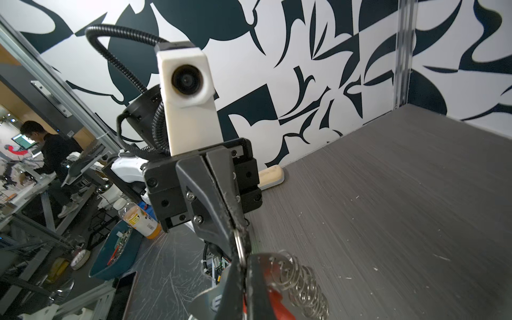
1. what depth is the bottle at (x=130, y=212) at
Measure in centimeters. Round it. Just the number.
68
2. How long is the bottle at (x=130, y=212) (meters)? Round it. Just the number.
0.20
